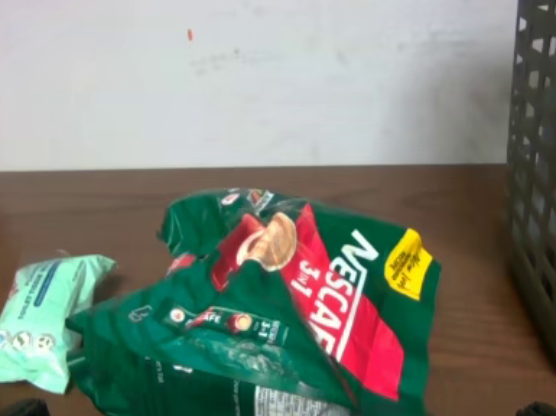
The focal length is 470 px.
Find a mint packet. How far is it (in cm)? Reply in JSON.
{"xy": [28, 345], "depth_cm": 32.6}
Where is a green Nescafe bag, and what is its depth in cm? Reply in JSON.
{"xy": [256, 360], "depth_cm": 23.3}
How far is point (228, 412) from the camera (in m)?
0.243
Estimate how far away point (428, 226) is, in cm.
47.4
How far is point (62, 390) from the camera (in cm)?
32.2
